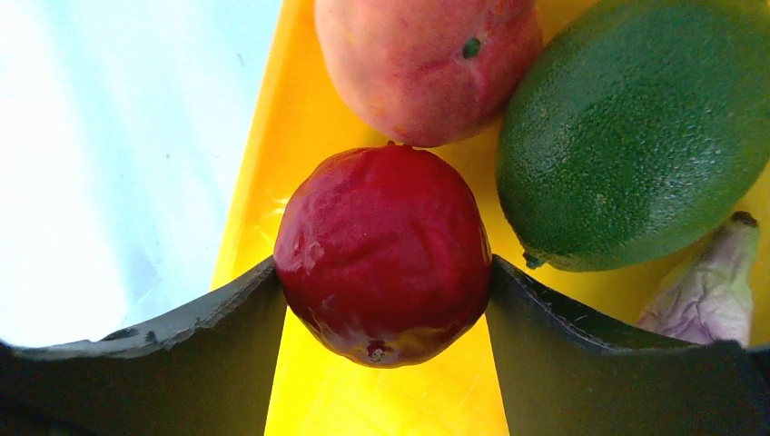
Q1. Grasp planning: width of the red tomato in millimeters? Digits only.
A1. 64

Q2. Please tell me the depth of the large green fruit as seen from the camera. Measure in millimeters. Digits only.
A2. 91

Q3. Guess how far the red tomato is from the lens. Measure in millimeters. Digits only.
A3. 106

